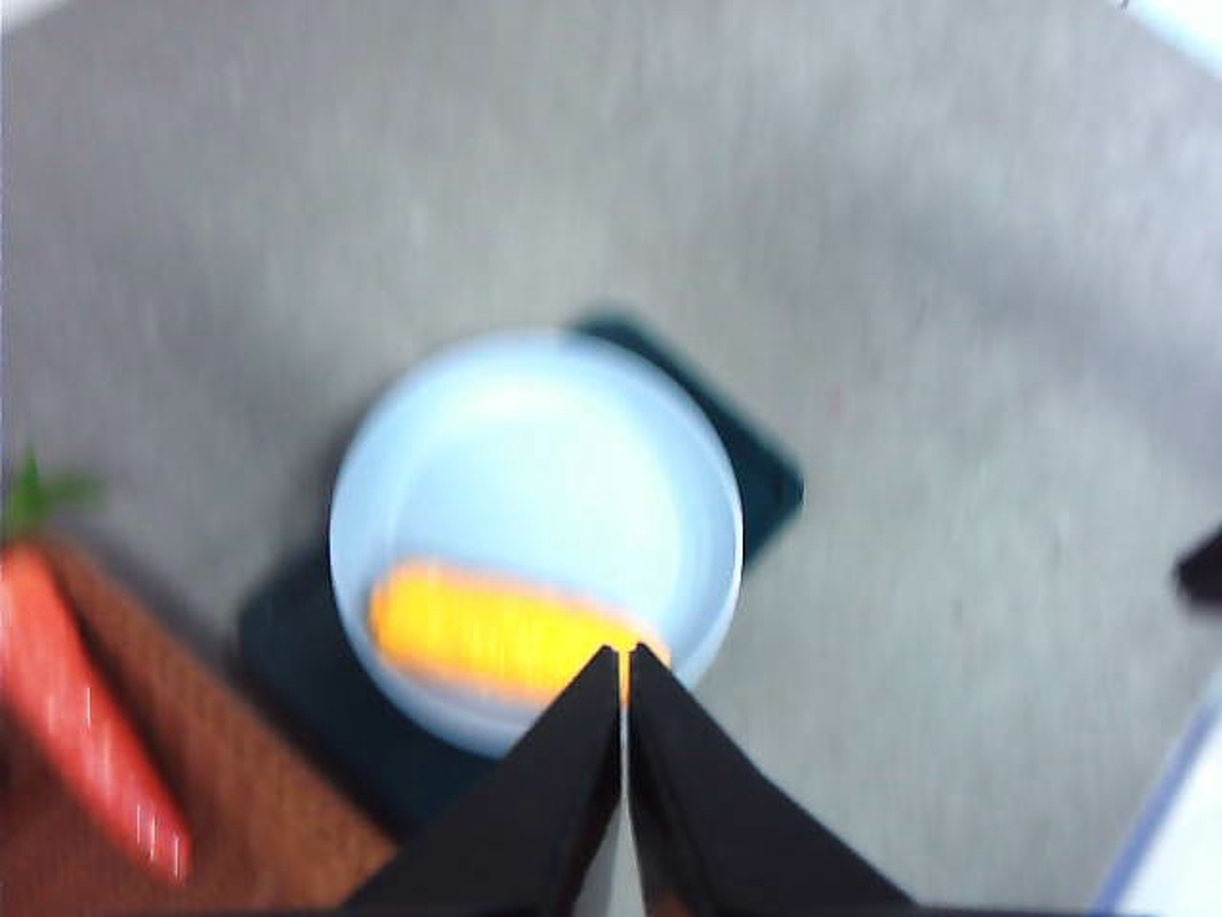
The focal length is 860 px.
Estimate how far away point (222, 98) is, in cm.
54.7
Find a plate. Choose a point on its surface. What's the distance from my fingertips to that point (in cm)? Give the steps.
Where the fingertips would meet: pixel (632, 668), depth ~ 12.3 cm
Plate: pixel (541, 457), depth ~ 47.5 cm
Forward = object depth - fingertip depth = 47.5 - 12.3 = 35.2 cm
Right of the fingertips ~ -4.7 cm
Down from the fingertips ~ -3.1 cm
Total distance = sqrt(forward**2 + right**2 + down**2) = sqrt(35.2**2 + (-4.7)**2 + (-3.1)**2) = 35.6 cm
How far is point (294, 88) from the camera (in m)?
0.558
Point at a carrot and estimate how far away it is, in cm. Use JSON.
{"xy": [58, 696], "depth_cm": 34.1}
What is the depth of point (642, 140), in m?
0.584
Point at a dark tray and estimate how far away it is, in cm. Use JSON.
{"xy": [396, 768], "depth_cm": 39.9}
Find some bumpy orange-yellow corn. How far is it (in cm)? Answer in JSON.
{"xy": [493, 635], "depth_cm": 39.7}
